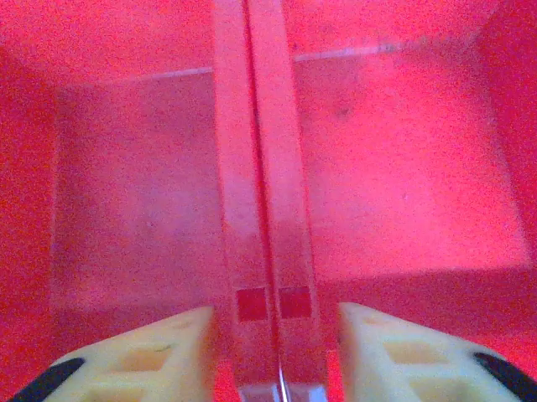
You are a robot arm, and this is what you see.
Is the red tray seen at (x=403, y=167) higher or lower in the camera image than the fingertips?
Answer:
In the camera image, the red tray seen at (x=403, y=167) appears higher than the fingertips.
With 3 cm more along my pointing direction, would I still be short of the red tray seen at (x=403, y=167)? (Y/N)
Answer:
Y
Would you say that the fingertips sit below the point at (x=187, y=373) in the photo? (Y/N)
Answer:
N.
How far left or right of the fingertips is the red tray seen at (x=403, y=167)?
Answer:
Looks like 60 mm to the right.
